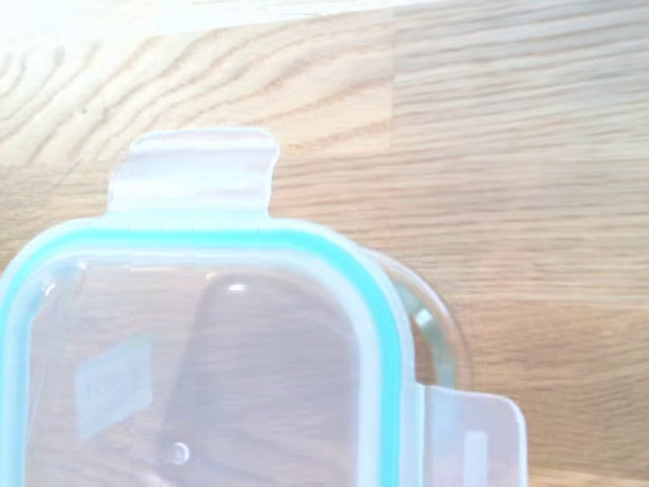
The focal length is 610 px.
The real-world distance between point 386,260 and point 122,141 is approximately 12.3 cm.
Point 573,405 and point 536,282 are 3.9 cm apart.
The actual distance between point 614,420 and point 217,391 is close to 13.5 cm.
